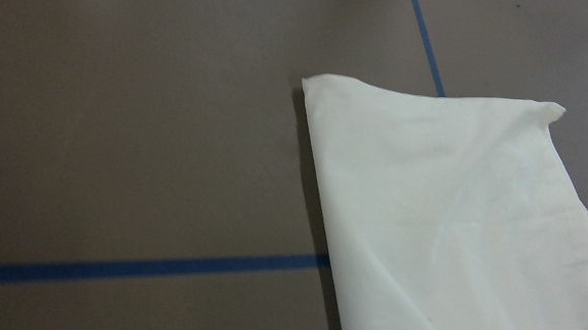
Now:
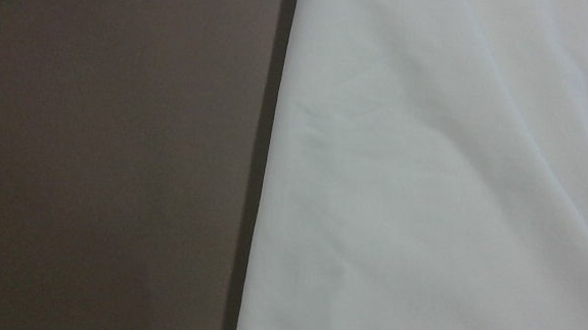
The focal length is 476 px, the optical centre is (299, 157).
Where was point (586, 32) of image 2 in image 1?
[539, 305]
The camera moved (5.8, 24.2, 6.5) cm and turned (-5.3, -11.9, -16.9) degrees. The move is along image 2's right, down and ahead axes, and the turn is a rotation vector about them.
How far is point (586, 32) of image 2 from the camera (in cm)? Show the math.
Same point in image 1: (539, 305)
Lens distortion: small
Corrected for the turn = (539, 305) rotated by (5.3, 11.9, 16.9) degrees = (611, 358)
Parallax in y = 358 − 32 = 326 px
Pixels from centre = 358 − 157 = 201 px
Depth = (focal length × move down − pixels from centre × move ahead) / parallax = (476 × 24.2 − 201 × 6.5) / 326 = (11519.2 − 1306.5) / 326 = 10212.7 / 326 = 31.3 cm
